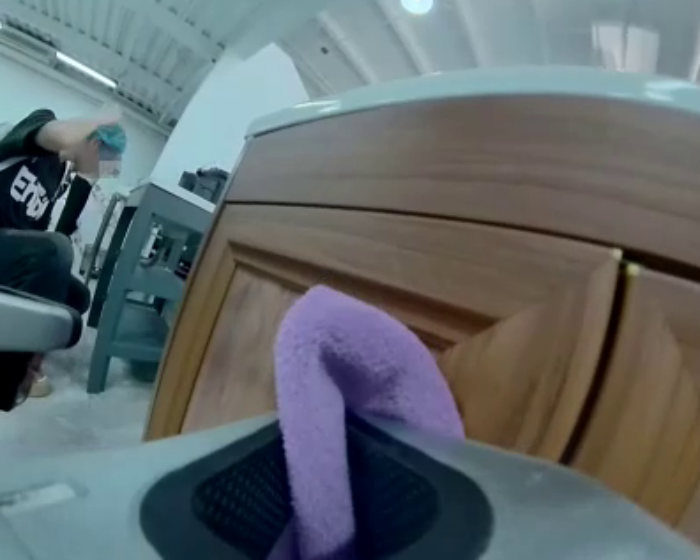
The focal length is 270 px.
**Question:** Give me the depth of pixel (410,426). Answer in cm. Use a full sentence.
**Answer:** The camera sees pixel (410,426) at a depth of 8.3 centimetres.

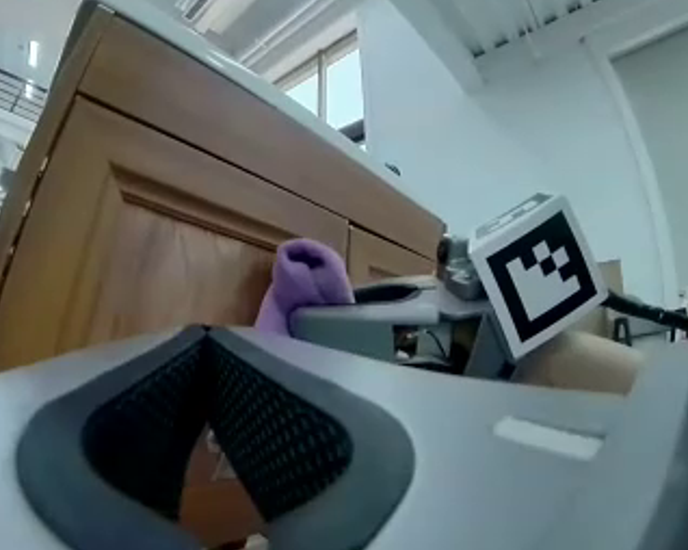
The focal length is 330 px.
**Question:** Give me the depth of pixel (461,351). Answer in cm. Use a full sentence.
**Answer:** The camera sees pixel (461,351) at a depth of 21.4 centimetres.

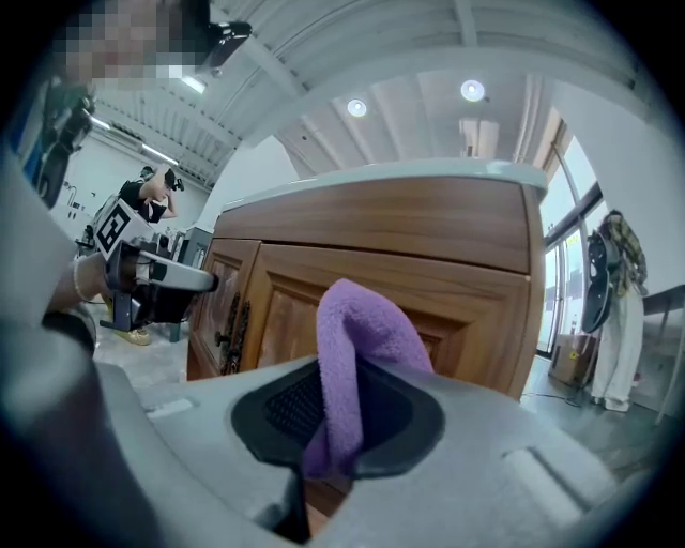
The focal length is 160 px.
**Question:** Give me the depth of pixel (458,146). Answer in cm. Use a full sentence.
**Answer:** The camera sees pixel (458,146) at a depth of 370.5 centimetres.

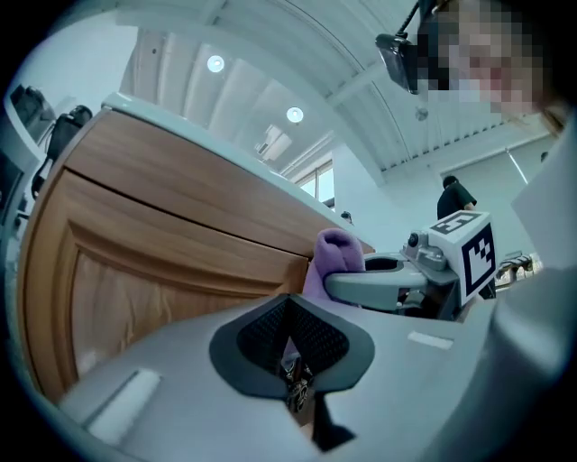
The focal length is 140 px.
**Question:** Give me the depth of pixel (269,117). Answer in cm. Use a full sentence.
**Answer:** The camera sees pixel (269,117) at a depth of 422.9 centimetres.

